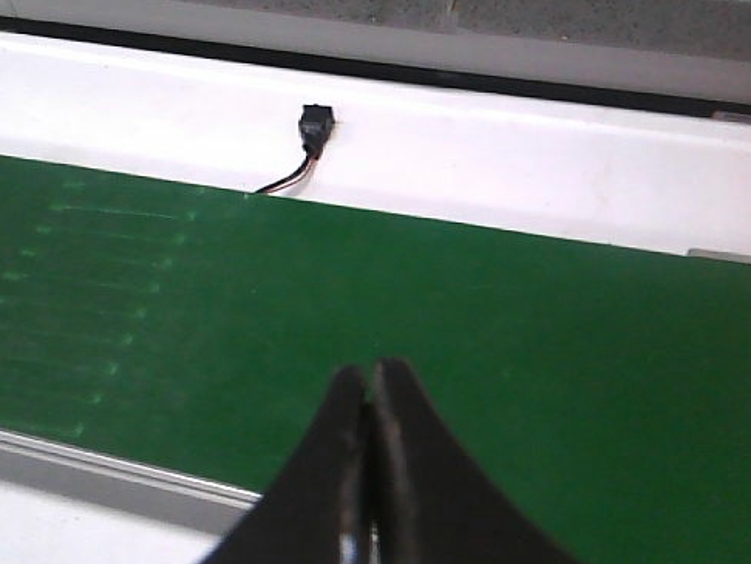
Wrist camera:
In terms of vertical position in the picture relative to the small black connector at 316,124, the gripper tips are further down.
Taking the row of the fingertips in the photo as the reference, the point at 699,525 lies below it.
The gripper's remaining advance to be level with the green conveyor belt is 16.0 centimetres.
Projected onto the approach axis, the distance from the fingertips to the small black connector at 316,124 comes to 39.4 centimetres.
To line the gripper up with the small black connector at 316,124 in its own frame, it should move 3.8 centimetres left and 4.9 centimetres down.
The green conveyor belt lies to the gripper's right.
